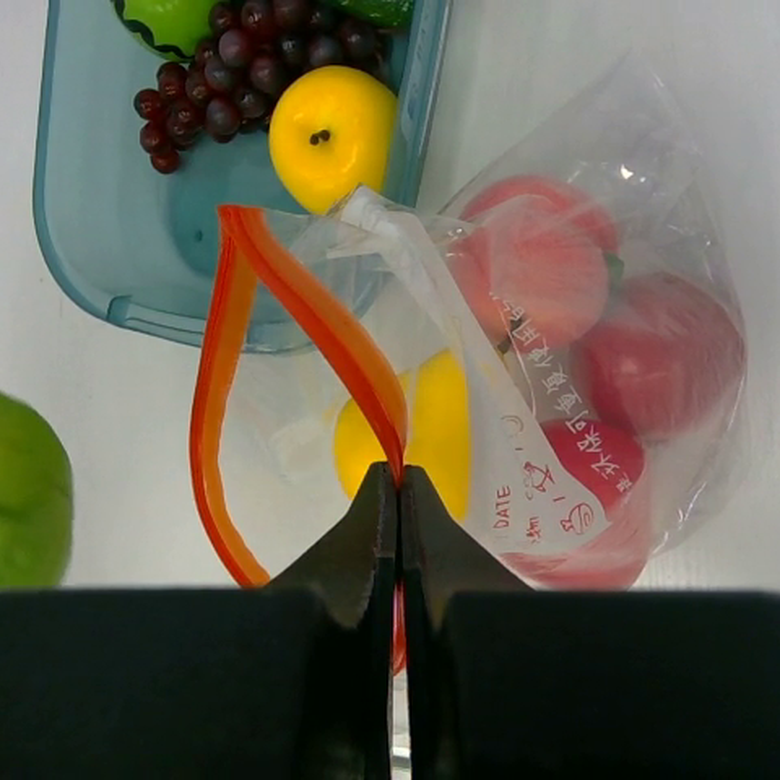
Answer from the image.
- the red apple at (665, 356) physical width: 6.8 centimetres
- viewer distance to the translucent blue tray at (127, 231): 43.4 centimetres
